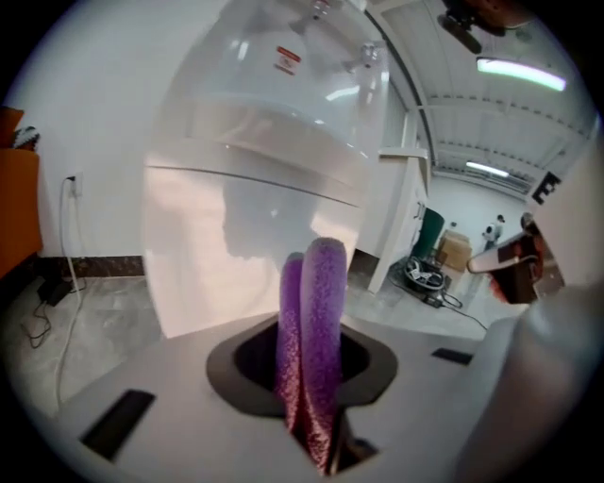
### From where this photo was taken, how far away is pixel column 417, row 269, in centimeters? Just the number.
83.5

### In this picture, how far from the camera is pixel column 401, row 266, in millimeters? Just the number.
994

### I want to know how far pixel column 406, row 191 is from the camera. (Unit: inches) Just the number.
22.4

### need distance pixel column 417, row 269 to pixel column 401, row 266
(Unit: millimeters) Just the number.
160

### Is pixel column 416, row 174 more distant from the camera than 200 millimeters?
Yes.

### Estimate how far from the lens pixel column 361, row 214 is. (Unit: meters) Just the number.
0.246

